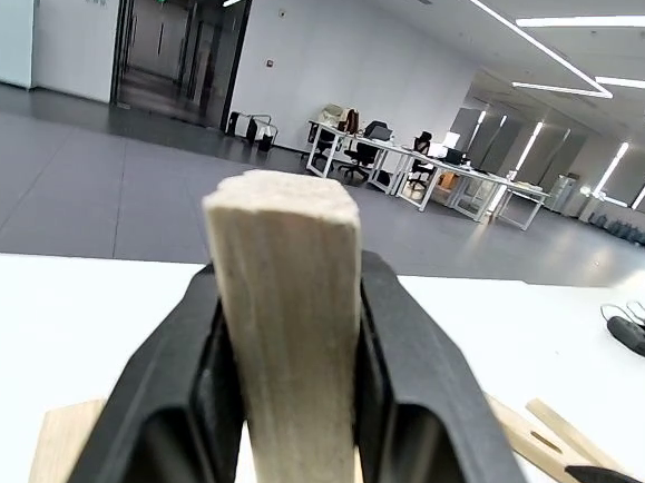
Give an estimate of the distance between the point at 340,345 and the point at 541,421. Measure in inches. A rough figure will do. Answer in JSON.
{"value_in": 19}
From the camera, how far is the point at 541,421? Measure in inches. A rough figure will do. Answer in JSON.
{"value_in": 16}
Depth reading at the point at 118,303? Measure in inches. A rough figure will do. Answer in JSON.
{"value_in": 14}
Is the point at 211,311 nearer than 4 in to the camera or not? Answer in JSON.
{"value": true}
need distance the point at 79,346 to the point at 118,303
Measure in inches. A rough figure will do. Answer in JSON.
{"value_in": 3}
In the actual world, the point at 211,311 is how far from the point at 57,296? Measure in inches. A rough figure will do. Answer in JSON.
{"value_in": 15}
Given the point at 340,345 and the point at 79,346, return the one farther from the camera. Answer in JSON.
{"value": "point at 79,346"}
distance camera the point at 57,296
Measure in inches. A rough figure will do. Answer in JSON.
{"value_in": 13}
